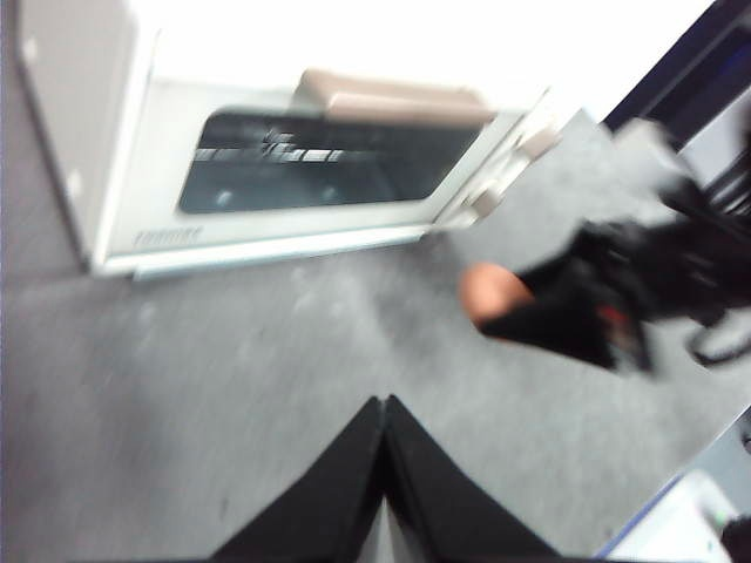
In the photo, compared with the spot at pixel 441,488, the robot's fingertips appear higher.
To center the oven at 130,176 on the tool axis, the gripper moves 13.2 cm to the left and 2.5 cm up.
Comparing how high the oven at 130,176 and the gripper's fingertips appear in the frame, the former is higher.
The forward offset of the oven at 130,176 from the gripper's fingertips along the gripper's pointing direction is 17.3 cm.
